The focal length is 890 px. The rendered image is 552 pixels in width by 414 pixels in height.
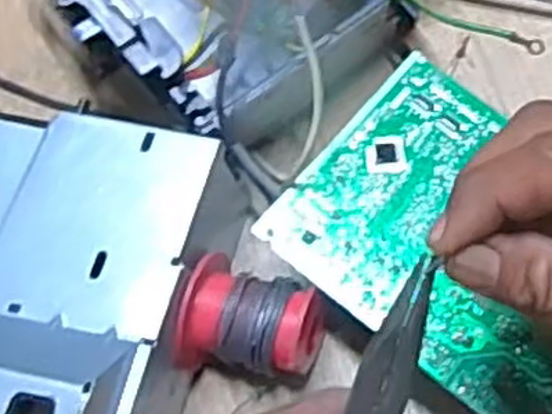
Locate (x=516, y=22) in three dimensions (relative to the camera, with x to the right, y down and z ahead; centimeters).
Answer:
(13.0, -10.0, 46.7)

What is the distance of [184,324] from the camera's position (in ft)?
1.295

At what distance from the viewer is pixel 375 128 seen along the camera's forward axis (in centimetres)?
40.6

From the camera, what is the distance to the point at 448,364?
372 millimetres

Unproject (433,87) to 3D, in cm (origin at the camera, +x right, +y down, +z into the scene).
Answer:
(7.4, -5.6, 41.0)

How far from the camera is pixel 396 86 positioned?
0.412m

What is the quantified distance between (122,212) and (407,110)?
13.4 centimetres

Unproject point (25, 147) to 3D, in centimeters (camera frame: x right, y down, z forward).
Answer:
(-11.1, -2.7, 43.0)

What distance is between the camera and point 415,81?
412 millimetres

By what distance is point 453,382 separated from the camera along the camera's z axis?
1.214 feet

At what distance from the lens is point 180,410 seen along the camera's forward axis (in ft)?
1.379

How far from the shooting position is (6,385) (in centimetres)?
35.4

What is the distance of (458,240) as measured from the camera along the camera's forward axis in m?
0.257
